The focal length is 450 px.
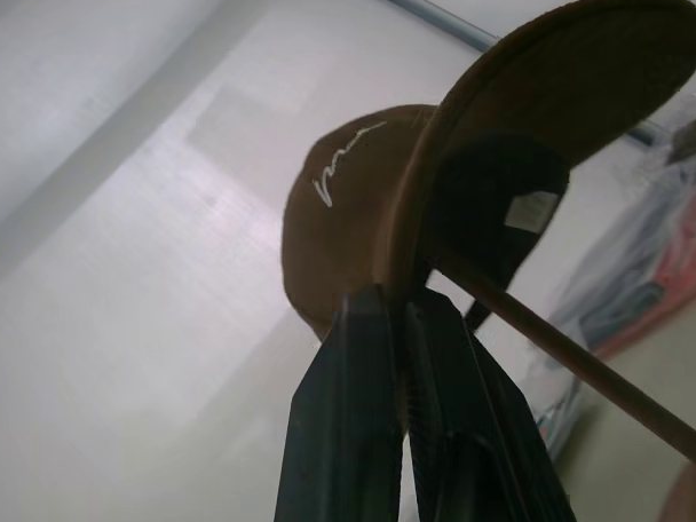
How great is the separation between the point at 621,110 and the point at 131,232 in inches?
27.74

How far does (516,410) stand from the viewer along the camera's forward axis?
67mm

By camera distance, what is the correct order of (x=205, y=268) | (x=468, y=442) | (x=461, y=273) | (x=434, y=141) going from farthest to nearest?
(x=205, y=268)
(x=461, y=273)
(x=434, y=141)
(x=468, y=442)

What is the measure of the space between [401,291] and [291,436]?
36 millimetres

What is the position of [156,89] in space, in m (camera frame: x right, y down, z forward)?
(-0.326, -0.292, 0.763)

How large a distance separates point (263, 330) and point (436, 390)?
0.603 m

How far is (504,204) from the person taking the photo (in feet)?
0.418

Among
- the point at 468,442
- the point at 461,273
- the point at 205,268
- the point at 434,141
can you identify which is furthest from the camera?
the point at 205,268

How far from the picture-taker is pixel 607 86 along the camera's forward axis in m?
0.106

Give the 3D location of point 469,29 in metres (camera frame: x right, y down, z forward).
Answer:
(0.217, -0.413, 0.793)

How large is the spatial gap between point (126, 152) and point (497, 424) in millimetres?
795

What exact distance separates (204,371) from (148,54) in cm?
54.9

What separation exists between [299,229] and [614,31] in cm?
10.2

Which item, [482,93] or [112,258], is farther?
[112,258]

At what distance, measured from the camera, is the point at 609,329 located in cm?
45.4

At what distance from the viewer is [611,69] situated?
100 millimetres

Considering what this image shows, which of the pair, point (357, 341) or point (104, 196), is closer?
point (357, 341)

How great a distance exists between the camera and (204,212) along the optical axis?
698mm

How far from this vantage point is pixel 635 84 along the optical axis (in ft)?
0.353

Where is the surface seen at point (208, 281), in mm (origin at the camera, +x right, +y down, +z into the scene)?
(-205, 30, 669)

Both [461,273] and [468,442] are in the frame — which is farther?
[461,273]

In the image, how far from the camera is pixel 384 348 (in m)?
0.072

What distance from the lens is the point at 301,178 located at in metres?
0.160
